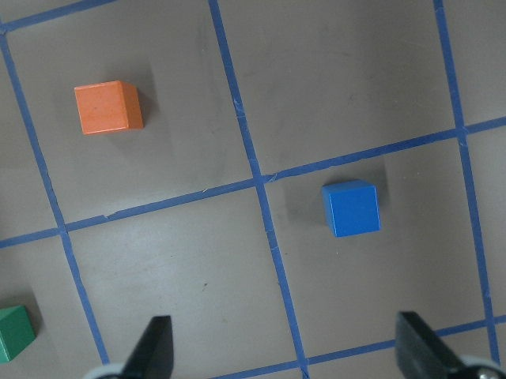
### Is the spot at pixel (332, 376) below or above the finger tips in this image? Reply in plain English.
In the image, the spot at pixel (332, 376) is below the finger tips.

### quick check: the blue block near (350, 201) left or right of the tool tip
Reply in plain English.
Looks like right.

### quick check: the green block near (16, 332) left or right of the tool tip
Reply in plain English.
Looks like left.

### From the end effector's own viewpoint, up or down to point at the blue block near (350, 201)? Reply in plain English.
The answer is up.

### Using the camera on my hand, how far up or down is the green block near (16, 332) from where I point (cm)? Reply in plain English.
Offset is 14.1 cm down.

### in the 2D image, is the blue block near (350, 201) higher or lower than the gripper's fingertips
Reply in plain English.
In the 2D image, the blue block near (350, 201) appears higher than the gripper's fingertips.

